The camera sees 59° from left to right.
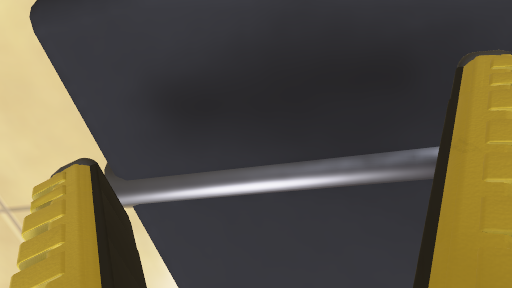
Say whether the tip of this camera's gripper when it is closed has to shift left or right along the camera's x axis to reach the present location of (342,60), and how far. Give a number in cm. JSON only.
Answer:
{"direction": "right", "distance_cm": 2.9}

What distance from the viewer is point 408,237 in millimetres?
226

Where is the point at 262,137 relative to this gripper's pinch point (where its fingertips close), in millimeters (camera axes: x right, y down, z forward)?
(-3, -5, 72)

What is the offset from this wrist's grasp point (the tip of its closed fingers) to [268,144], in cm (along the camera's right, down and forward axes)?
(0.0, -0.1, 7.4)

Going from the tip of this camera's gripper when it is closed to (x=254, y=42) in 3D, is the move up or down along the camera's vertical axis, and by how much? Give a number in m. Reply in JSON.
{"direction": "up", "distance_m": 0.043}

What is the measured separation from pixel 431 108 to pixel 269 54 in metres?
0.069

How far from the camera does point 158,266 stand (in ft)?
1.794

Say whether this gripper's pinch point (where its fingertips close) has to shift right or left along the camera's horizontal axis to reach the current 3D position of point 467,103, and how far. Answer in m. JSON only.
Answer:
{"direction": "right", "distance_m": 0.042}

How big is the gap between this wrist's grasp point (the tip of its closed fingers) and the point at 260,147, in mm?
76

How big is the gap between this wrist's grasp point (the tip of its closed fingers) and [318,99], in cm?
6.1

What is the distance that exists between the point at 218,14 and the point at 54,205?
10.1 centimetres

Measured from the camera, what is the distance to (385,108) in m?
0.189

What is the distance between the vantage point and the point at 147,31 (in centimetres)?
19.6

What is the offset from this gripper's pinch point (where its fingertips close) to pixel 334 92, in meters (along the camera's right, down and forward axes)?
(0.027, -0.023, 0.050)

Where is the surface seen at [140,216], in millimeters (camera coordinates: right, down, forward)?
(-68, 43, 267)

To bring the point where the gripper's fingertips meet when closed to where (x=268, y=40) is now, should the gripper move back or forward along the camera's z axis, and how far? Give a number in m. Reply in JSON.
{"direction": "forward", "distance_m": 0.044}

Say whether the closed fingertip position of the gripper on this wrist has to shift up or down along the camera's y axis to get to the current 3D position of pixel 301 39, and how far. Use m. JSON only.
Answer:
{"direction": "up", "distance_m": 0.043}

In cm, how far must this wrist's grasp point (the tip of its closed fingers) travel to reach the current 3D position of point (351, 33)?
6.4

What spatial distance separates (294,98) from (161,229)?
0.122 metres

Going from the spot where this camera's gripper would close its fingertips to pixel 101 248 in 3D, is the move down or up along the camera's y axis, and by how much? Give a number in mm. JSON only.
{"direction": "down", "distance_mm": 22}
